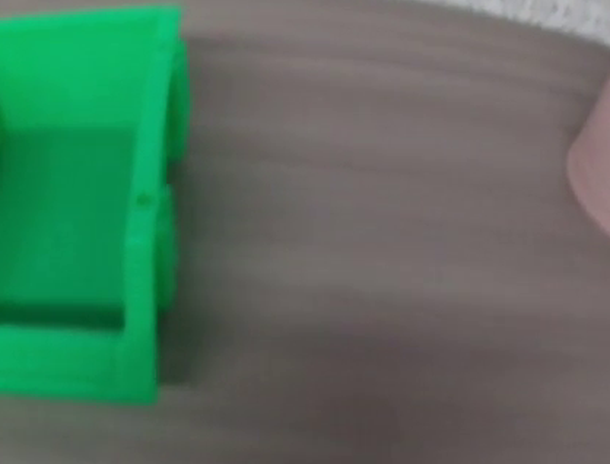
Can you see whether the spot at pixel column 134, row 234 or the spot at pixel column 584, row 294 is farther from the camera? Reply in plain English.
Of the spot at pixel column 134, row 234 and the spot at pixel column 584, row 294, the one sitting further away is the spot at pixel column 584, row 294.

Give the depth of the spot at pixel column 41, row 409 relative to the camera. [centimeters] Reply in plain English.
The camera is separated from the spot at pixel column 41, row 409 by 24.2cm.

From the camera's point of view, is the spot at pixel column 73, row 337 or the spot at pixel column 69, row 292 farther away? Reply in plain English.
Between the spot at pixel column 69, row 292 and the spot at pixel column 73, row 337, the more distant from the lens is the spot at pixel column 69, row 292.

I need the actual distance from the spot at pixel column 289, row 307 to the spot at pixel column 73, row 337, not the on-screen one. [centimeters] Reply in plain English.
Measured point to point, the spot at pixel column 289, row 307 and the spot at pixel column 73, row 337 are 10.3cm apart.

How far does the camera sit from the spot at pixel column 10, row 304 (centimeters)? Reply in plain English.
From the lens, the spot at pixel column 10, row 304 is about 26.5cm away.

